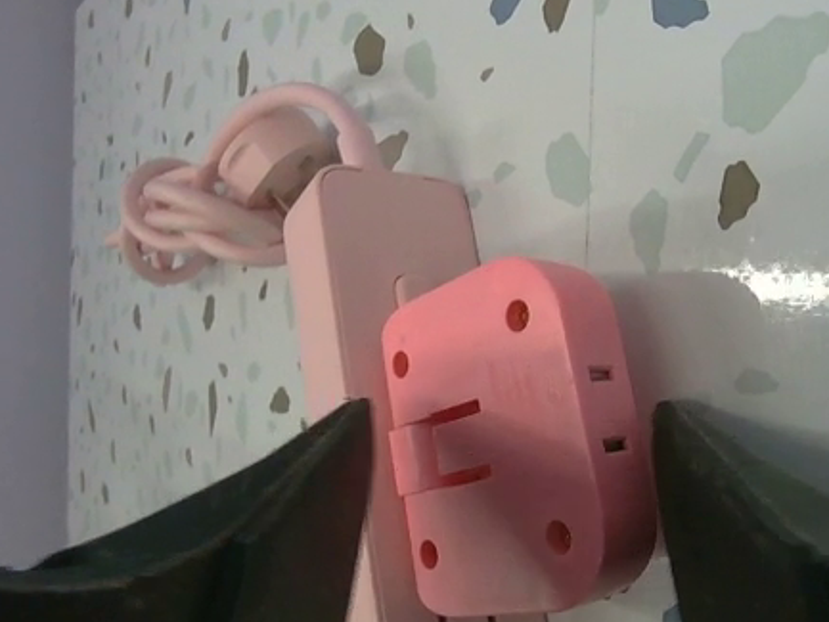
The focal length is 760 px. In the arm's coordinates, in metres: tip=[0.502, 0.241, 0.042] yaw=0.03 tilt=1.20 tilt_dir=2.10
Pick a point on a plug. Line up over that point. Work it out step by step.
Plug: at (523, 471)
Where the gripper would land: (511, 419)
Error right in the image ~ 0.012 m
Error up in the image ~ -0.008 m
Image right, in the arm's axes = (cos(yaw), sin(yaw)) = (cos(0.03), sin(0.03)) = (1.000, 0.030)
Image up, in the arm's axes = (-sin(yaw), cos(yaw)) = (-0.030, 1.000)
Move = error right * image right + error up * image up = 0.012 * (1.000, 0.030) + (-0.008) * (-0.030, 1.000) = (0.012, -0.008) m
New position = tip + move = (0.502, 0.241) + (0.012, -0.008) = (0.514, 0.233) m
Distance to move = sqrt(0.012**2 + (-0.008)**2) = 0.014 m
Lined up before the move (within 0.02 m)? 0.014 < 0.02, so yes
